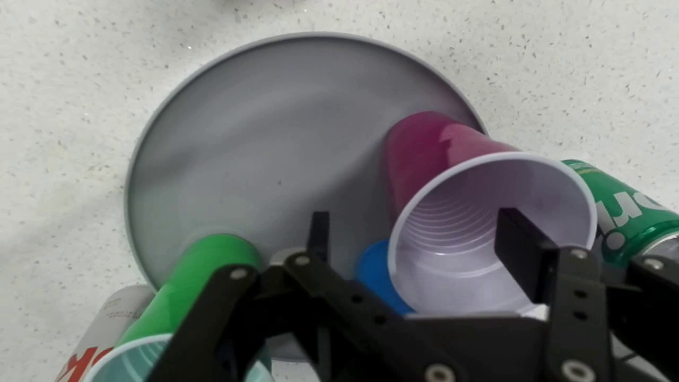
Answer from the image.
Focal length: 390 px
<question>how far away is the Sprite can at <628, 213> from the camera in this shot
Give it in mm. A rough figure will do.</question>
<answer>It's about 225 mm away.</answer>
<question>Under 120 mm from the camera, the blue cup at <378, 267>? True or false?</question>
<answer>False.</answer>
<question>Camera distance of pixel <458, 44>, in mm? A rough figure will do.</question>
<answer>Roughly 250 mm from the viewpoint.</answer>
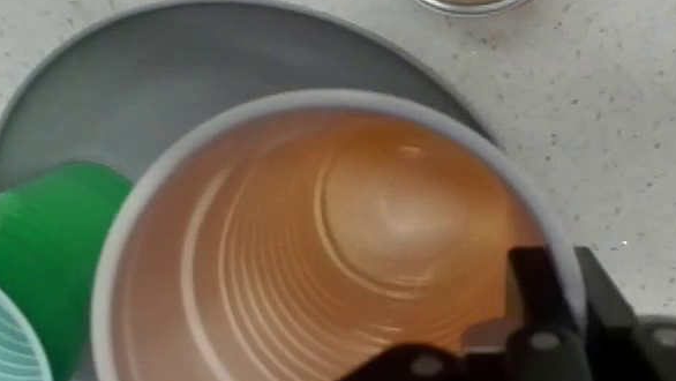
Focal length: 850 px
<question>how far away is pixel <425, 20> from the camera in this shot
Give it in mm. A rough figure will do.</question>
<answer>It's about 329 mm away.</answer>
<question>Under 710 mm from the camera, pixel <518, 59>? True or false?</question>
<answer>True.</answer>
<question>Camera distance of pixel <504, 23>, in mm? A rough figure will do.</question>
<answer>Roughly 322 mm from the viewpoint.</answer>
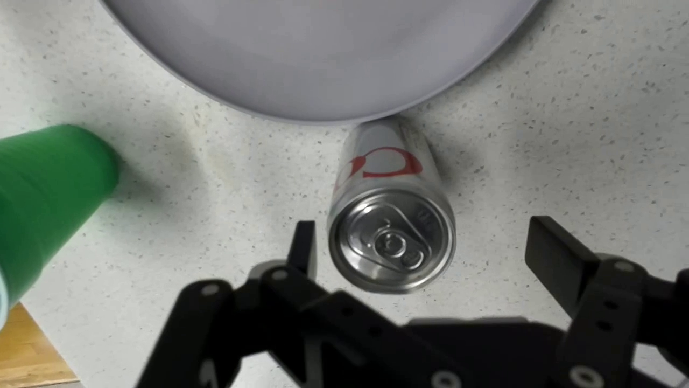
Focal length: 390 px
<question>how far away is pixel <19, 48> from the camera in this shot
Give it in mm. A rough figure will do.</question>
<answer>It's about 232 mm away.</answer>
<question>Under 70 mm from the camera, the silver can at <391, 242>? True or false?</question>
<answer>False.</answer>
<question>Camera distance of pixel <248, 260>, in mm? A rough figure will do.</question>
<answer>Roughly 292 mm from the viewpoint.</answer>
